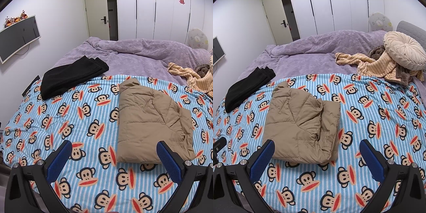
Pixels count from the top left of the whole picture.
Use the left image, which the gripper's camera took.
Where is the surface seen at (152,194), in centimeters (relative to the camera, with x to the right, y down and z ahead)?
(14.9, 29.5, 21.4)

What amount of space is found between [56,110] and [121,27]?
2141 millimetres

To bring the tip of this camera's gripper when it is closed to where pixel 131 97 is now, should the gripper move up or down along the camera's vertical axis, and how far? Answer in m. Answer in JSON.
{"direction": "up", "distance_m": 0.077}

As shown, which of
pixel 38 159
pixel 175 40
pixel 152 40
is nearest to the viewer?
pixel 38 159

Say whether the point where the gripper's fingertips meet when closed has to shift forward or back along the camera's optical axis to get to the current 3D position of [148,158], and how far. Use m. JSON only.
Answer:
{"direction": "forward", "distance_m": 0.106}

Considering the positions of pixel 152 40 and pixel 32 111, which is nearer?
pixel 32 111

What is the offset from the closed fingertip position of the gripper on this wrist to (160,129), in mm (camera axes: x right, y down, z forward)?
(160, 29, 150)

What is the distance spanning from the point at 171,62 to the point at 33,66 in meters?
1.735

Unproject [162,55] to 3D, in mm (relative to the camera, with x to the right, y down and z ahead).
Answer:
(501, -472, 735)

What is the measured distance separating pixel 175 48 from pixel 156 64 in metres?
0.264

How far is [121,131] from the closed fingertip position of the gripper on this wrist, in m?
0.204

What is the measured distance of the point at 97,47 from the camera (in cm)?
92.6

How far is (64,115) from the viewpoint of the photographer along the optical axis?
46.9cm

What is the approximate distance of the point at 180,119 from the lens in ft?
1.044

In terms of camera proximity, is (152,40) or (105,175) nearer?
(105,175)

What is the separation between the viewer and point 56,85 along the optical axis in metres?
0.534

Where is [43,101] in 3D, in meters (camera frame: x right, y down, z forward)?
(-0.392, -0.037, 0.544)

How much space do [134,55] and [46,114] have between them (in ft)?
2.914

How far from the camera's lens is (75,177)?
0.286 m

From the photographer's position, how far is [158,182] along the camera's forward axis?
0.797ft

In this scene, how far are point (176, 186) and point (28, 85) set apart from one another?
1811mm

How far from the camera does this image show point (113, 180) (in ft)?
0.904

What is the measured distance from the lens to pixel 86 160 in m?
0.333

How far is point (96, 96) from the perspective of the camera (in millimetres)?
520

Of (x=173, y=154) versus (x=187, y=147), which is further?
(x=187, y=147)

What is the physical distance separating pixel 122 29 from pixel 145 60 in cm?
157.5

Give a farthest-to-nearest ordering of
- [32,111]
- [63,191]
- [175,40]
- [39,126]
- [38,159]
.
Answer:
[175,40]
[32,111]
[39,126]
[38,159]
[63,191]
